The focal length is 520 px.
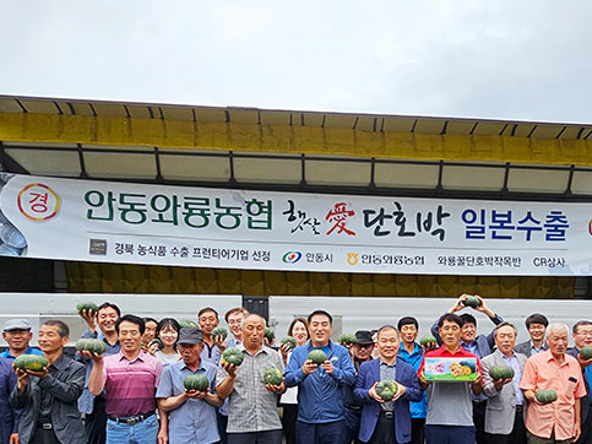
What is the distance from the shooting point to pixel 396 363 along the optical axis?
4230mm

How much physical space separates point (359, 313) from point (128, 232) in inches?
135

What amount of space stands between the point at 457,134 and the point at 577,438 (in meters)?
4.33

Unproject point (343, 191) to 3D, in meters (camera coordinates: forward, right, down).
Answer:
(8.04, 0.76, -0.45)

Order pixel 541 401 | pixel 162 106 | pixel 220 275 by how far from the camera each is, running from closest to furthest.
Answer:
pixel 541 401 < pixel 162 106 < pixel 220 275

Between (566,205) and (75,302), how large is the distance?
7002 mm

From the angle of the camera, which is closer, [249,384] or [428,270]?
[249,384]

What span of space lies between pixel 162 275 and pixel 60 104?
2845 millimetres

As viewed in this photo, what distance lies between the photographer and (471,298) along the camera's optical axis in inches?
197

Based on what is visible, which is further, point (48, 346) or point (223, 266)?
point (223, 266)

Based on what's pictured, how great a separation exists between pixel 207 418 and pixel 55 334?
1292 millimetres

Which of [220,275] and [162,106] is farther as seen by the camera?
[220,275]

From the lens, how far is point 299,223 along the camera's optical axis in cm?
766

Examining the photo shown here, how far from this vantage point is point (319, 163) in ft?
26.1

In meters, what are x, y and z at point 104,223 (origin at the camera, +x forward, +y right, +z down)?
(7.56, -2.60, 0.04)

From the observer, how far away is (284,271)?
8167 millimetres

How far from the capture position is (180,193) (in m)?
7.69

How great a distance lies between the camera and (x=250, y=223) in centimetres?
765

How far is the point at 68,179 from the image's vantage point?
752 centimetres

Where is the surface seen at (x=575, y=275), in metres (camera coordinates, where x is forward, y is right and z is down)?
(7.45, 4.22, 0.80)

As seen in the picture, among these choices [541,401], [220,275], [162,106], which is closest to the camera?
[541,401]

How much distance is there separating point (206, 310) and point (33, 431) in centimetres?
186

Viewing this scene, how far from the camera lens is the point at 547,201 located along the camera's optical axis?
303 inches
